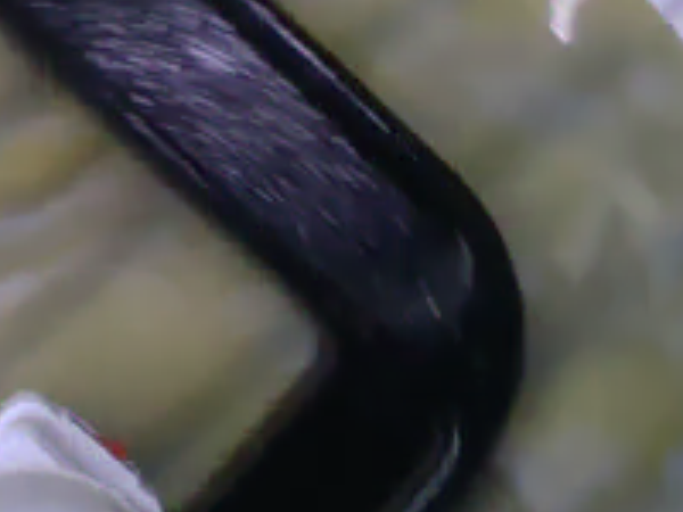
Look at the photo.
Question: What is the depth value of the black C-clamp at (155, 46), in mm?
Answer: 325 millimeters.

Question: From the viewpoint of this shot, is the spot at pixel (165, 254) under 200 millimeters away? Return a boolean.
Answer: False

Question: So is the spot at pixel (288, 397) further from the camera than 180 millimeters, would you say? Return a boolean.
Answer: True

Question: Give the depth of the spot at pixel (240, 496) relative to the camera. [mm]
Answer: 335 millimeters.

